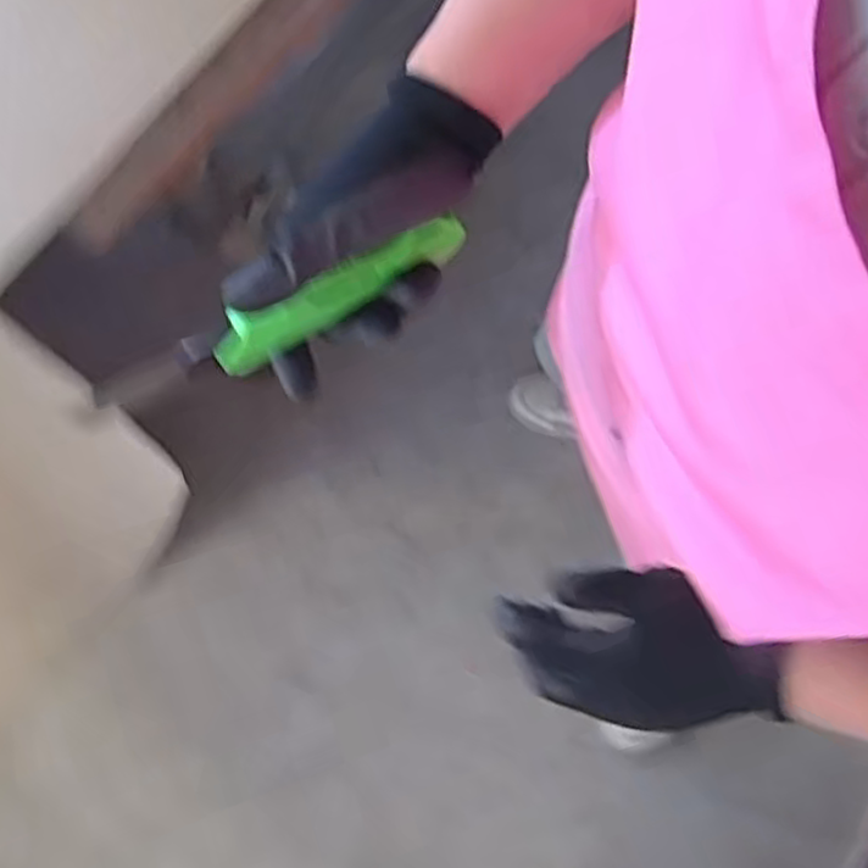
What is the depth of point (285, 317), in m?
0.398
